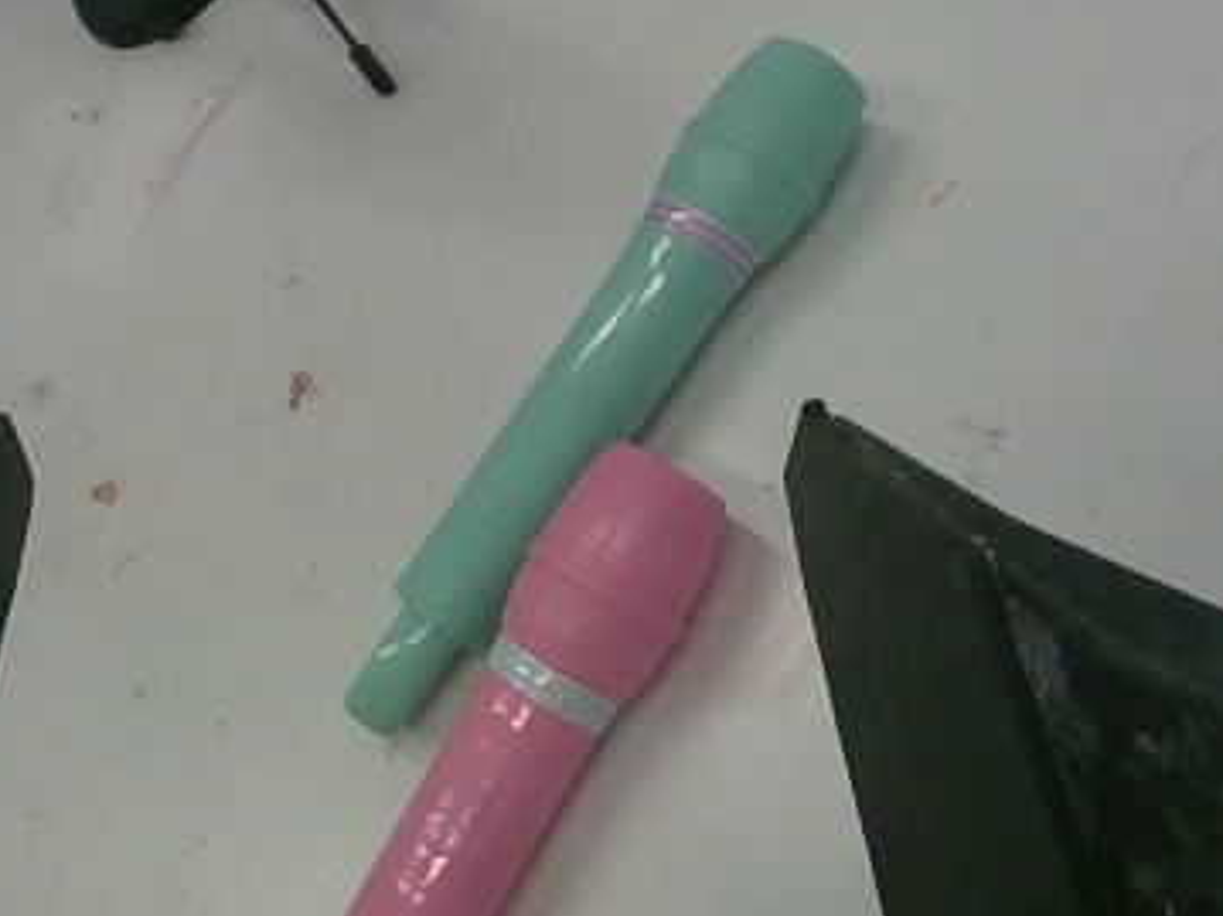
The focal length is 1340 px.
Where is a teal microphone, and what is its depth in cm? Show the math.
Position in the image: (761, 151)
Endpoints: (377, 730), (826, 55)
Size in the image = sqrt((826 - 377)^2 + (730 - 55)^2) = 811 px
Real size: about 23.3 cm
Distance from the camera = focal length * real size / size in the image = 1340 * 23.3 / 811 = 38.5 cm
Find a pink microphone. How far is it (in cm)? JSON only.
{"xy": [614, 570], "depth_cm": 34.0}
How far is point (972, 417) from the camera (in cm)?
35.4
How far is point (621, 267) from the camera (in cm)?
39.5
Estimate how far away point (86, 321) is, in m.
0.57
